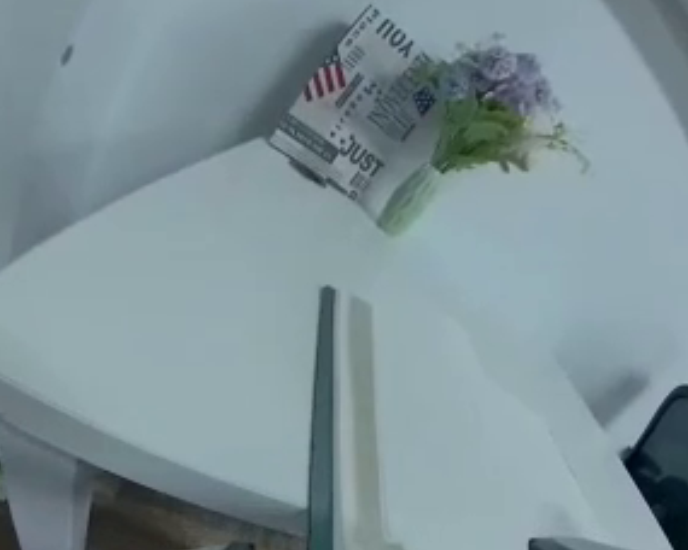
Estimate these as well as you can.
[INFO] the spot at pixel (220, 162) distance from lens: 38 centimeters
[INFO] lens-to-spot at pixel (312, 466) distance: 14 centimeters
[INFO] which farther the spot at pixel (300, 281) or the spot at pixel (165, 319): The spot at pixel (300, 281)
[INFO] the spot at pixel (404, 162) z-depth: 61 centimeters
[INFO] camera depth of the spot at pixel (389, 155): 60 centimeters
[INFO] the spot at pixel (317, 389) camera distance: 18 centimeters
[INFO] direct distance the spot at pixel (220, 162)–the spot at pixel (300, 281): 19 centimeters
